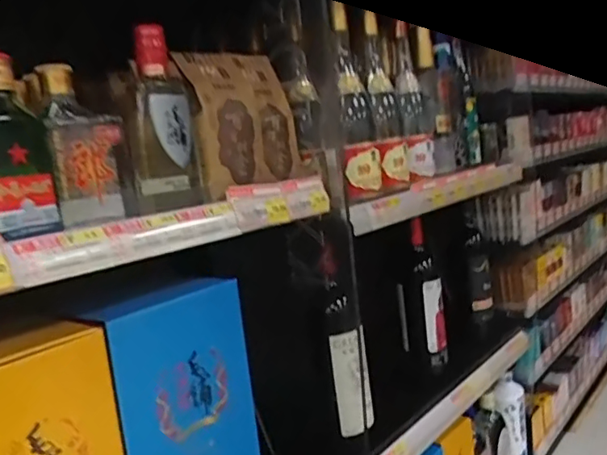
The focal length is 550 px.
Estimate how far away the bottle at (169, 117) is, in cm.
46.8
